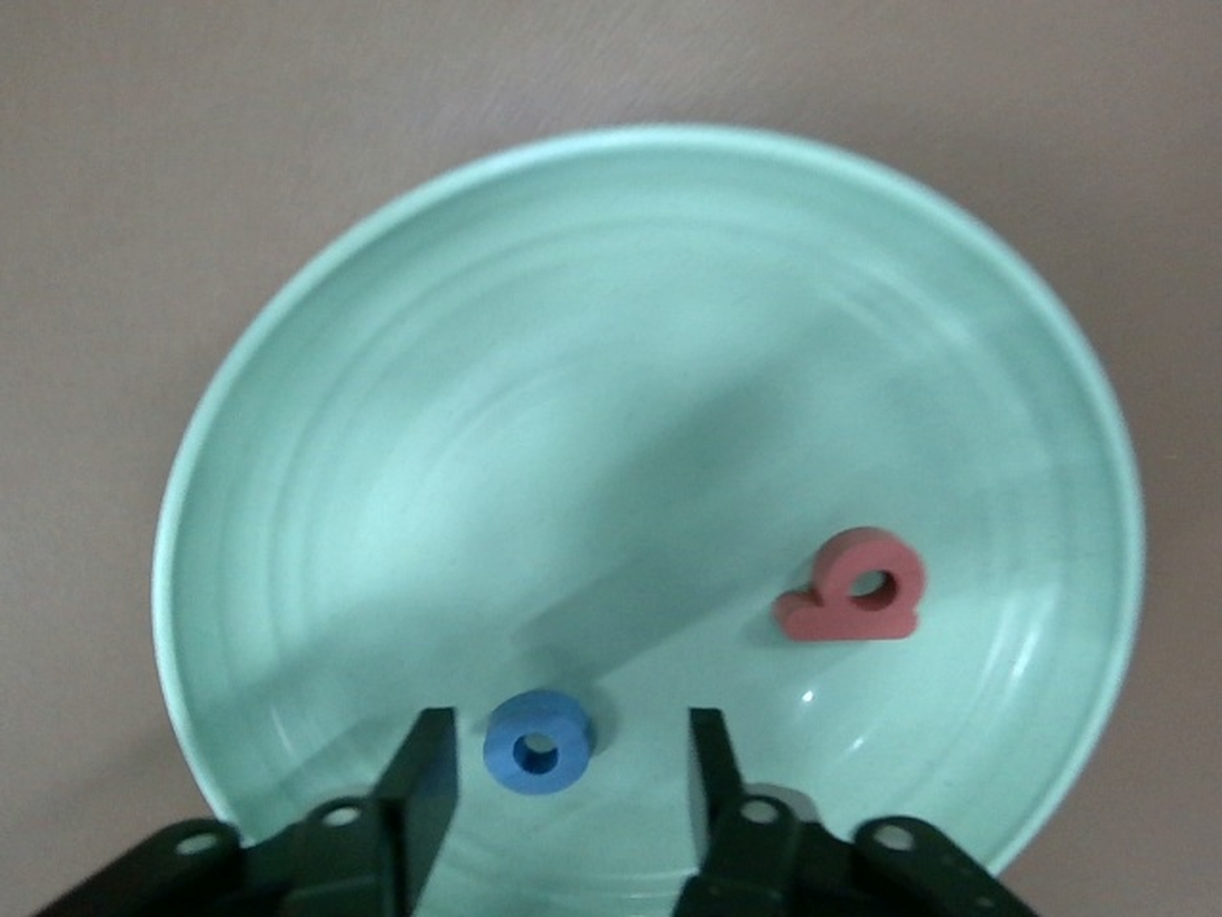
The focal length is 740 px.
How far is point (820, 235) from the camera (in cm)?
14.0
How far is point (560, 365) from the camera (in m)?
0.153
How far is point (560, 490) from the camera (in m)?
0.161
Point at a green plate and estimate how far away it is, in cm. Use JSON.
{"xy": [480, 365], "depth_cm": 15.1}
